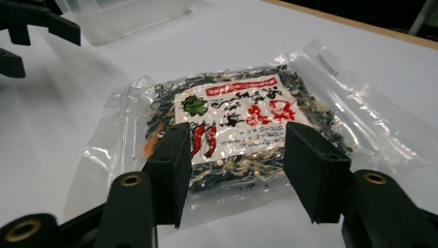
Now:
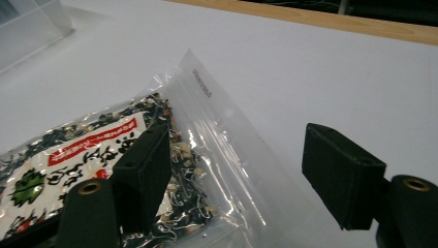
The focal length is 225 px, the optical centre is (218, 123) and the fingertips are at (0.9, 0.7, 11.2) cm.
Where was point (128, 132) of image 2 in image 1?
[271, 86]
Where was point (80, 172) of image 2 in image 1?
[237, 103]
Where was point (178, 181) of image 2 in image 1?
[321, 124]
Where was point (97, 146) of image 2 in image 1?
[246, 90]
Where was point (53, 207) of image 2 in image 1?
[221, 121]
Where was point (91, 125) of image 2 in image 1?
[235, 76]
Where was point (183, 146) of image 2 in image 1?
[318, 103]
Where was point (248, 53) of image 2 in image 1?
[360, 54]
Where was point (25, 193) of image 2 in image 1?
[193, 109]
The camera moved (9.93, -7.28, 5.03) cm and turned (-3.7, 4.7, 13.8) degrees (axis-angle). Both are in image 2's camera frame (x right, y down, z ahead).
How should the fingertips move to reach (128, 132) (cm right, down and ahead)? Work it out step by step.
Match in image 1: (271, 86)
Lens distortion: small
With the camera's turn undone = (271, 86) rotated by (3.7, -4.7, -13.8) degrees = (241, 62)
Shift in x = 241 - 128 = 113 px
Pixels from centre = 241 - 218 = 23 px
Depth = (focal length * move right - pixels from centre * move ahead) / shift = (225 * 9.93 - 23 * 5.03) / 113 = (2234.25 - 115.69) / 113 = 2118.56 / 113 = 18.7 cm
Right of the camera = (x - centre x) * depth / focal length = (128 - 218) * 18.7 / 225 = -7.5 cm
Down from the camera = (y - centre y) * depth / focal length = (132 - 123) * 18.7 / 225 = 0.7 cm
Offset = (right, down, depth) - fingertips = (-7.5, 0.7, 18.7) - (0.9, 0.7, 11.2) = (-8.4, 0.0, 7.5) cm
Between the fingers? no
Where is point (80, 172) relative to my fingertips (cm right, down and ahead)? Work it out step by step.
Match in image 1: (237, 103)
Lens distortion: small
With the camera's turn undone = (237, 103) rotated by (3.7, -4.7, -13.8) degrees = (212, 87)
Shift in x = 212 - 80 = 132 px
Pixels from centre = 212 - 218 = -6 px
Depth = (focal length * move right - pixels from centre * move ahead) / shift = (225 * 9.93 - (-6) * 5.03) / 132 = (2234.25 - (-30.18)) / 132 = 2264.43 / 132 = 17.2 cm
Right of the camera = (x - centre x) * depth / focal length = (80 - 218) * 17.2 / 225 = -10.5 cm
Down from the camera = (y - centre y) * depth / focal length = (172 - 123) * 17.2 / 225 = 3.7 cm
Offset = (right, down, depth) - fingertips = (-10.5, 3.7, 17.2) - (0.9, 0.7, 11.2) = (-11.4, 3.0, 6.0) cm
Between the fingers? no
